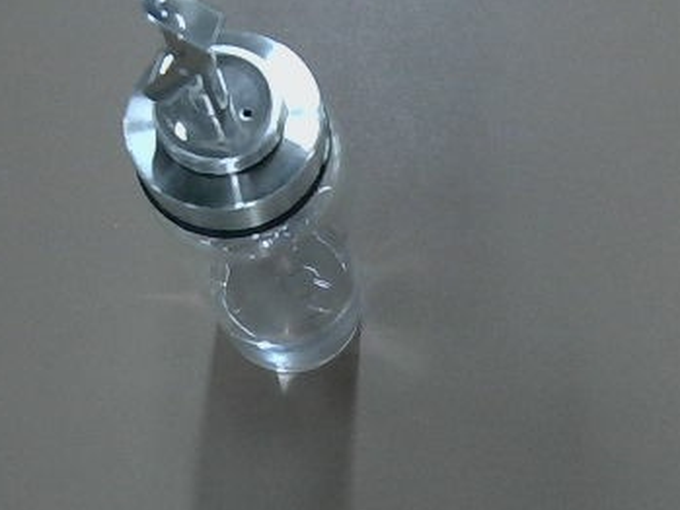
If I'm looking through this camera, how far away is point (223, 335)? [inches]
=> Point (223, 335) sits about 15.0 in away.
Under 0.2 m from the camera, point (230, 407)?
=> No
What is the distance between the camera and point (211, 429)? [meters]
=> Point (211, 429) sits about 0.368 m away.
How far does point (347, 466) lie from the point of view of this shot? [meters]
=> It's about 0.362 m away.
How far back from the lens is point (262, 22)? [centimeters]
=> I'd estimate 42.9 cm.
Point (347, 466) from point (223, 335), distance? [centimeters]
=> Looks like 7.6 cm.
